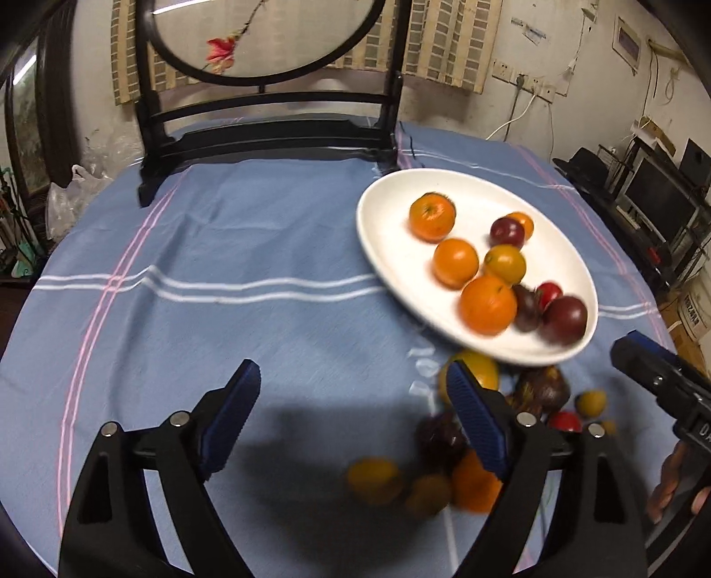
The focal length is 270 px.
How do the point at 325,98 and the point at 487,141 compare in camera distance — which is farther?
the point at 487,141

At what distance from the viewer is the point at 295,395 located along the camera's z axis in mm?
156

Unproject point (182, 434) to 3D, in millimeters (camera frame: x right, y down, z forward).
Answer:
(-50, 42, 61)

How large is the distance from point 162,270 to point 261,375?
0.438 ft

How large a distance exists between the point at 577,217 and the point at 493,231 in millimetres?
291

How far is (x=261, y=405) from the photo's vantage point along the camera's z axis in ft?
0.491

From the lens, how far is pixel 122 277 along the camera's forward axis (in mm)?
193

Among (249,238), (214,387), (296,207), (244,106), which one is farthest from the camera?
(244,106)

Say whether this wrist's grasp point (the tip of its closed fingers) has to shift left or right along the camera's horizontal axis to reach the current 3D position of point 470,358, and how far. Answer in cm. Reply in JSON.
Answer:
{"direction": "right", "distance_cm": 7.0}

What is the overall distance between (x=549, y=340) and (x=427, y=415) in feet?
0.388

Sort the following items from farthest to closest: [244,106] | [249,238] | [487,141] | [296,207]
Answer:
[244,106] → [487,141] → [296,207] → [249,238]

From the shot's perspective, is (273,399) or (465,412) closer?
(465,412)

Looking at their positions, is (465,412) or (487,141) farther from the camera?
(487,141)

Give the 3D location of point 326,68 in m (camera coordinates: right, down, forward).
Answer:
(-0.092, -0.795, 0.727)

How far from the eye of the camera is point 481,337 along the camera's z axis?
182 millimetres

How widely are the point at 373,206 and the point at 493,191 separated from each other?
17.7 cm

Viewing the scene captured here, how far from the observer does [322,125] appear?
1.034ft

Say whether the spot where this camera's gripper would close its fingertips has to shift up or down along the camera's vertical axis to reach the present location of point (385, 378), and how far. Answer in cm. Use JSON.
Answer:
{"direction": "down", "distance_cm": 2.0}

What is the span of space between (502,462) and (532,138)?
4.450 ft

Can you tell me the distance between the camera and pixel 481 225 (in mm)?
285

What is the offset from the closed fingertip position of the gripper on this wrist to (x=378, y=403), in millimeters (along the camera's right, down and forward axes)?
(16, 34, 27)

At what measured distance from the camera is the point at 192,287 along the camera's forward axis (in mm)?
198

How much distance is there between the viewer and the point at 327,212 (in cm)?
27.7

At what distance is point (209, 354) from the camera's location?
0.544 feet

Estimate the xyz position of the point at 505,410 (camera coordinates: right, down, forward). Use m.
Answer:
(0.051, 0.040, 0.075)

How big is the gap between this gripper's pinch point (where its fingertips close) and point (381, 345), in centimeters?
5.6

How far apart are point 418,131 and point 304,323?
0.494 metres
